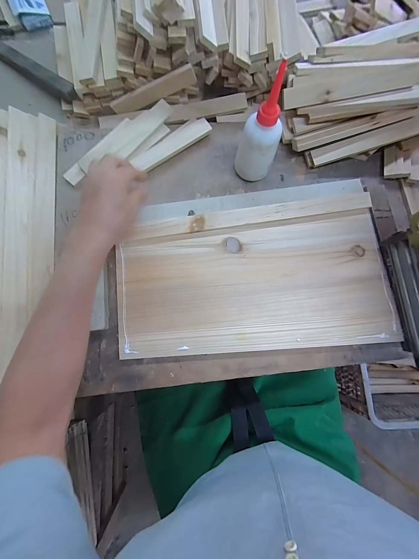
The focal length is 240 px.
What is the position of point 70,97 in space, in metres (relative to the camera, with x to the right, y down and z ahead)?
(-0.251, -0.329, 0.436)

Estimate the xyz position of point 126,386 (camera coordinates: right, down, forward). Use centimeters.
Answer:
(-11.9, 15.5, 34.9)

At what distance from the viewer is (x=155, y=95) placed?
425 millimetres

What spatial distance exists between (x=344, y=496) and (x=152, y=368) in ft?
0.85

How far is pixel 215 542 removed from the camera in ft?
0.64

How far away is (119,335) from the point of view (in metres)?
0.35

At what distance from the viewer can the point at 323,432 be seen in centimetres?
39.5

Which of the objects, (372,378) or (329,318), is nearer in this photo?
(329,318)

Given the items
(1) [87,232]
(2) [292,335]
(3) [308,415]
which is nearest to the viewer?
(1) [87,232]

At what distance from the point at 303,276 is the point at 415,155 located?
0.32 metres

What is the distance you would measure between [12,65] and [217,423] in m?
0.77

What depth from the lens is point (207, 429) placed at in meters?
0.40

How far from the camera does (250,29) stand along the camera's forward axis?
40.8 centimetres

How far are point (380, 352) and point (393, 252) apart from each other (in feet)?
0.52

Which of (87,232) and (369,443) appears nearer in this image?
(87,232)

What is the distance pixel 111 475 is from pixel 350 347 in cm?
88.8

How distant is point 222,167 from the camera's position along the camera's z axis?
0.43 metres

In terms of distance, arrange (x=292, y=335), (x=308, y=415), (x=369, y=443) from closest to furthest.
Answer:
1. (x=292, y=335)
2. (x=308, y=415)
3. (x=369, y=443)

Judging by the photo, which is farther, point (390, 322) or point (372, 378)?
point (372, 378)

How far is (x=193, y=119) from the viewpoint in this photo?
442mm

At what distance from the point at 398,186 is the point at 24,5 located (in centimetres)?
79.6

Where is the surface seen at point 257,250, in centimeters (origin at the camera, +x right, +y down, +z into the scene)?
(7.9, -4.8, 39.2)

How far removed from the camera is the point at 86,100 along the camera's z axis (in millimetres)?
442
